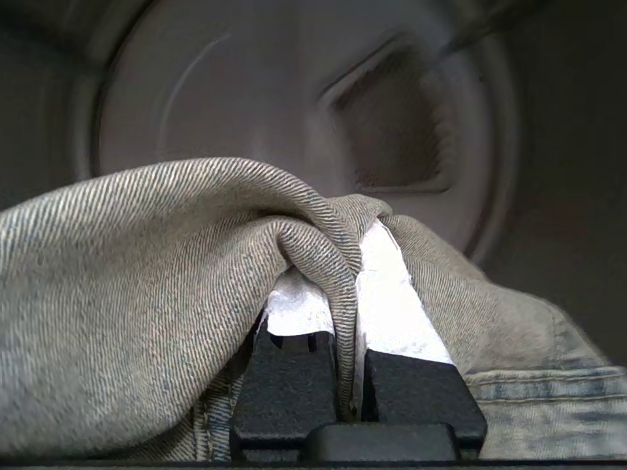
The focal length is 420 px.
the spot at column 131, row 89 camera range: 23.2 in
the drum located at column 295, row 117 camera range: 26.0 in
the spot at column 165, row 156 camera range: 24.9 in
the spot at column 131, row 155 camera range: 24.0 in
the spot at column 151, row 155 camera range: 24.6 in
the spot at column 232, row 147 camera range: 25.6 in
